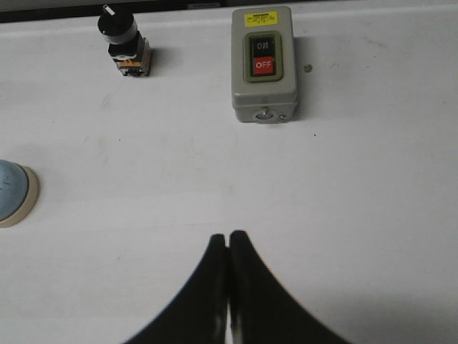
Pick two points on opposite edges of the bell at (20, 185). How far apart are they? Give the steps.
True size ≈ 5.3 cm
Edge pixels: (20, 165), (20, 221)
Size in the image = 221 - 165 = 56 px
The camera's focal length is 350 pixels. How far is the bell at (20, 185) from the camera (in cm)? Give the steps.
Distance = focal length · true size / size in the image = 350 · 5.3 / 56 = 33.1 cm
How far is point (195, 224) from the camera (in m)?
0.316
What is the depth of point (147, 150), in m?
0.350
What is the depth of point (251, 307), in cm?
7.2
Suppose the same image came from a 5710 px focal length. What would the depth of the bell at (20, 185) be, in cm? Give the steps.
Distance = focal length · true size / size in the image = 5710 · 5.3 / 56 = 540.4 cm
